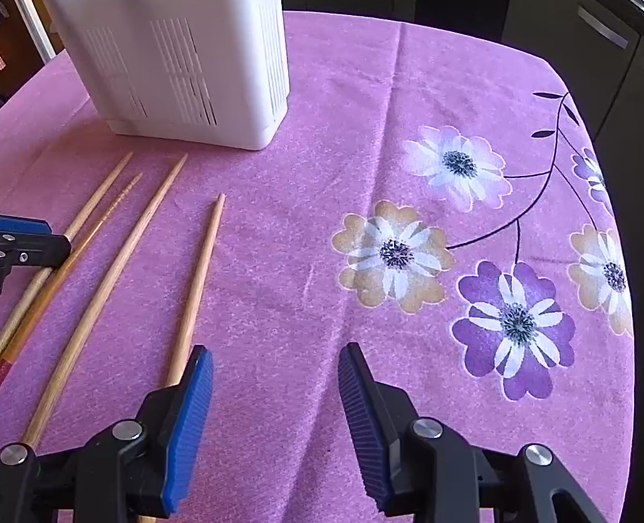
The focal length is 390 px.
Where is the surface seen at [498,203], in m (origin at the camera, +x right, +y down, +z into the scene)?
(0.107, -0.034, 0.213)

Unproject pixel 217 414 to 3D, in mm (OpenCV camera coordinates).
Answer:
(-43, 66, 151)

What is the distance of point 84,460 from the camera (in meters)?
0.06

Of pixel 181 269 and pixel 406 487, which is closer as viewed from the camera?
pixel 406 487

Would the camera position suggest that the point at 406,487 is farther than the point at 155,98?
No

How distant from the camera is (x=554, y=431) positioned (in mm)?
144

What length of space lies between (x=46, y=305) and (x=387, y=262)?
0.19 meters

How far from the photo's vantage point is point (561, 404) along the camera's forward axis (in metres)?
0.15

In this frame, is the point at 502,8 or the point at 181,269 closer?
the point at 181,269

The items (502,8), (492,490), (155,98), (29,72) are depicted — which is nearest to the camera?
(492,490)

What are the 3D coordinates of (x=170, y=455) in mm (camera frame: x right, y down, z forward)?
(-31, 41, 70)

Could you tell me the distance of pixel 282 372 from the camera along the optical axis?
0.16m

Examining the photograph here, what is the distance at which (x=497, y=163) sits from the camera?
0.23m

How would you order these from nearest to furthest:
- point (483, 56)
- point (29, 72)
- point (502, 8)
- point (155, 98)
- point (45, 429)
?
1. point (45, 429)
2. point (155, 98)
3. point (483, 56)
4. point (502, 8)
5. point (29, 72)

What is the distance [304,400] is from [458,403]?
68 millimetres

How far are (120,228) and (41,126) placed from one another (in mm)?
185

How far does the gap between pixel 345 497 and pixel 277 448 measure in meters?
0.04

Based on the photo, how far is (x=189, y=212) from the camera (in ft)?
0.69

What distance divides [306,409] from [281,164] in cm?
14.3

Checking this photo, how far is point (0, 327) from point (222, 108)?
189 millimetres

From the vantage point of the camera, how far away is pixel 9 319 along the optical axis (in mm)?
168

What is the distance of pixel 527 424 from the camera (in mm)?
147

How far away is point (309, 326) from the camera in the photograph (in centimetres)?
17.3
